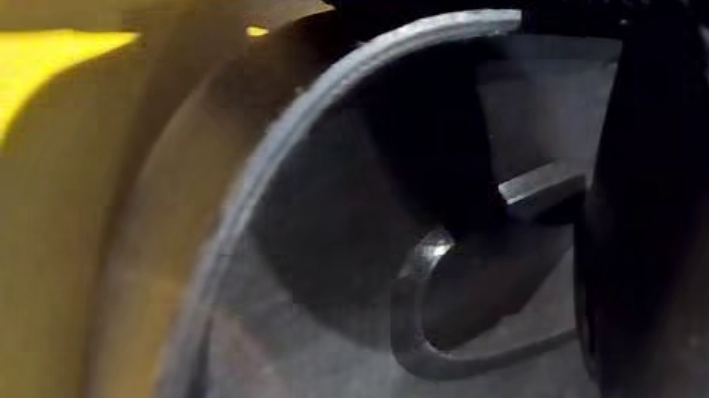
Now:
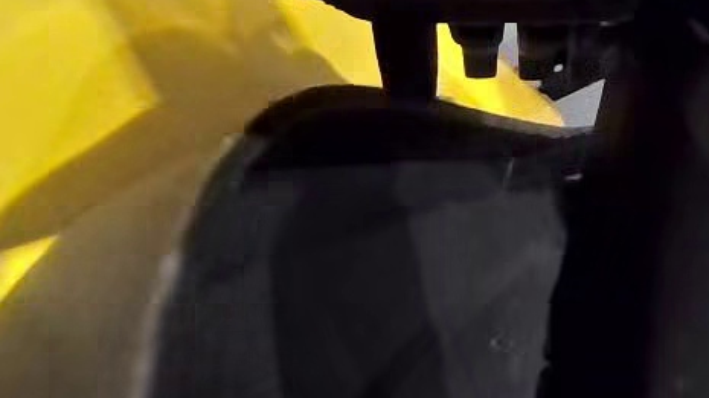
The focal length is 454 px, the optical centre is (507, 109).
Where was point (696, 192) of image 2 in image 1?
on the gripper
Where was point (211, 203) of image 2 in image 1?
on the gripper
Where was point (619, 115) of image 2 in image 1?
on the gripper
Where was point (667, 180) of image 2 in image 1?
on the gripper
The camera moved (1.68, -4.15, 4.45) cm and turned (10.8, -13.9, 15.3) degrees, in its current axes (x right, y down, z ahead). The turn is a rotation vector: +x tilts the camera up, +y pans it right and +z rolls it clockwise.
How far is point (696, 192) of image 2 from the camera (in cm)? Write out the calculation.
Match in image 1: it moves with the camera, so can't triangulate
Estimated depth ≈ 6.1 cm
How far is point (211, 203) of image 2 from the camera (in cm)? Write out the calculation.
Match in image 1: it moves with the camera, so can't triangulate
Estimated depth ≈ 7.5 cm
